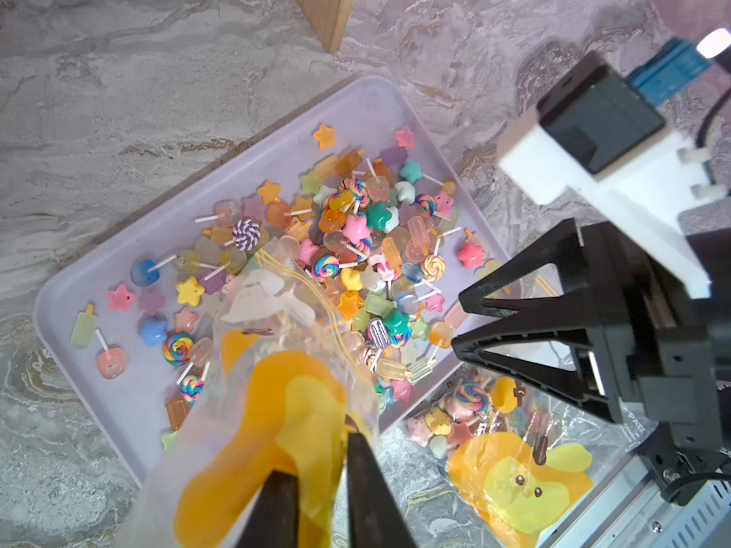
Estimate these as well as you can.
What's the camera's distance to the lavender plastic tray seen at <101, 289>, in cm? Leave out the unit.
25.9

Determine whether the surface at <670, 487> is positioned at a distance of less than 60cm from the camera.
yes

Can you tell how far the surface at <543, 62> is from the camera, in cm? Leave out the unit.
39.9

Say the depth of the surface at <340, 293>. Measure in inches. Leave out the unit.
11.5

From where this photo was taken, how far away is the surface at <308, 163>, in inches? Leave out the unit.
12.4

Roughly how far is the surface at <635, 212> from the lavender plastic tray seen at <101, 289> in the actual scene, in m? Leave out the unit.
0.352

